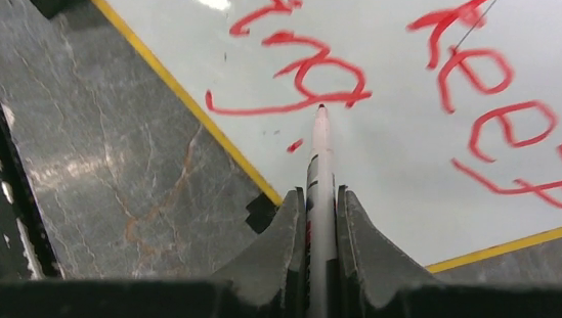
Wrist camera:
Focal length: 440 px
the thin marker near (x=319, y=154) depth ... 16.3 centimeters
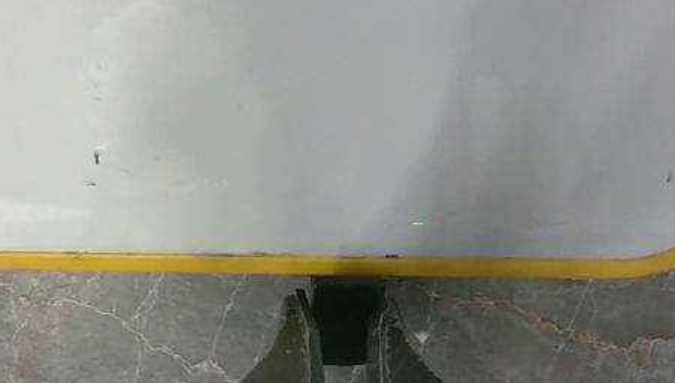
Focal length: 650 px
pixel (x=613, y=231) depth ... 12.8 centimeters
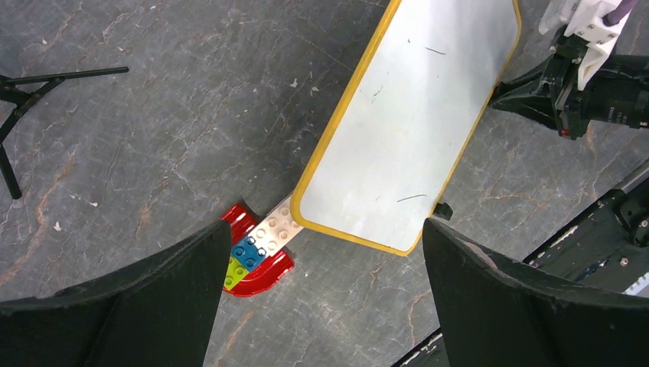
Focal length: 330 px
the whiteboard near (x=406, y=123) depth ... 28.8 centimeters
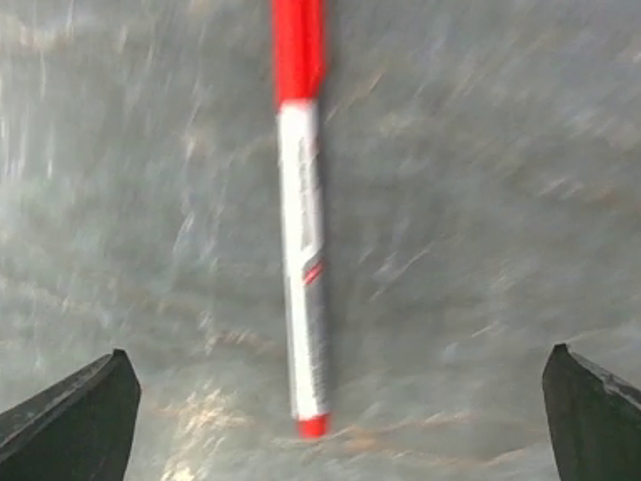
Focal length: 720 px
pixel (x=608, y=69) depth ... 21.8 centimeters
